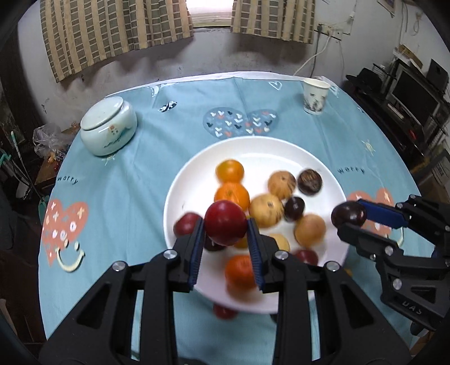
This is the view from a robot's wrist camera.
Which vertical line of a 3x3 composition grid lies farther from the dark cherry at <350, 212>: right or left? Format: JSON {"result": "left"}
Copying the photo's arrangement of the paper cup and the red tomato at <225, 221> onto a shelf, which side would the paper cup occupy, right or left? Format: JSON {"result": "right"}
Does a leftward nudge carry the paper cup away from the centre or toward the centre of the image? Format: JSON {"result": "toward the centre"}
Suppose I mirror this picture across its vertical axis. Would the teal patterned cloth at <113, 198> then appear on the right or left? Format: JSON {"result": "right"}
If someone denied that the red tomato at <225, 221> is nearer the camera than the paper cup, would they be right or wrong? Format: JSON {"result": "wrong"}
Which horizontal direction in the image must a gripper holding the dark cherry at <350, 212> go to deliver it to the red tomato at <225, 221>, left or right? Format: JSON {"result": "left"}
